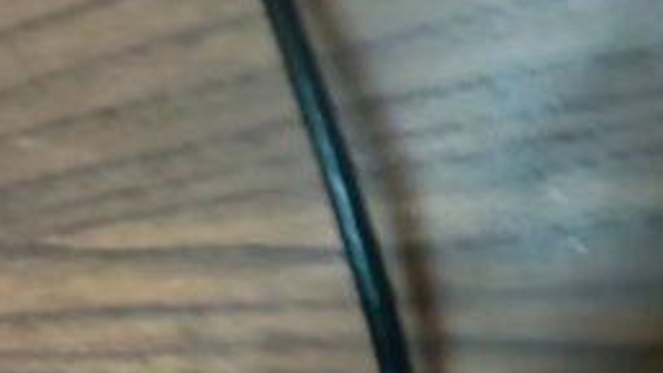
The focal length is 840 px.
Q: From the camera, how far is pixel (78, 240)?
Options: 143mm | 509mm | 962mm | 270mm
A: 143mm
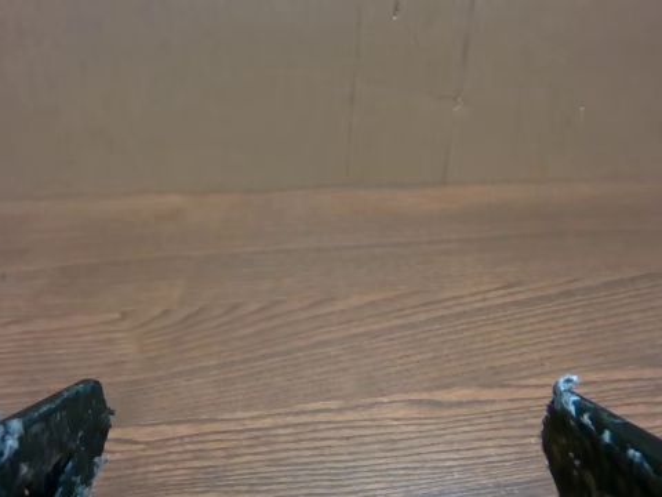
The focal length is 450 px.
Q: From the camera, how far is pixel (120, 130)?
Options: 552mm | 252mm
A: 552mm
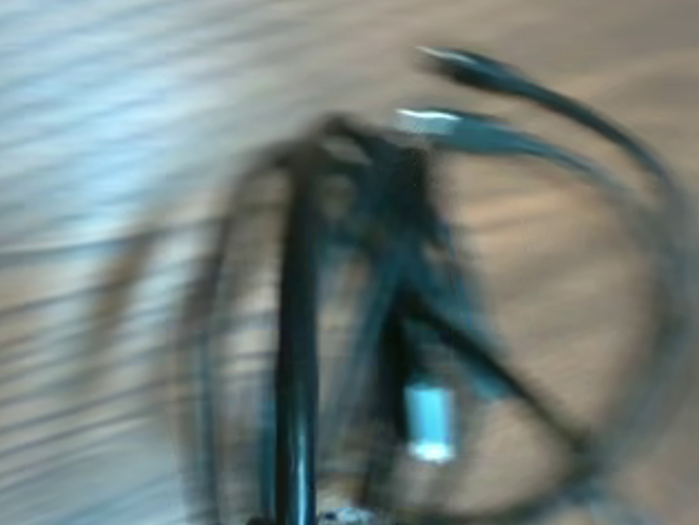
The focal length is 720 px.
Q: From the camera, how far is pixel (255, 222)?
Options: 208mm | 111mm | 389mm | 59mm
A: 208mm
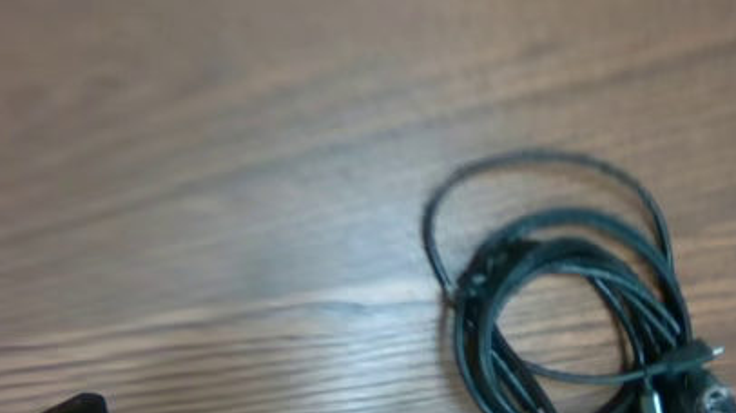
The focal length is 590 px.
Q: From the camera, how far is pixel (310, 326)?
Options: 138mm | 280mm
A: 280mm
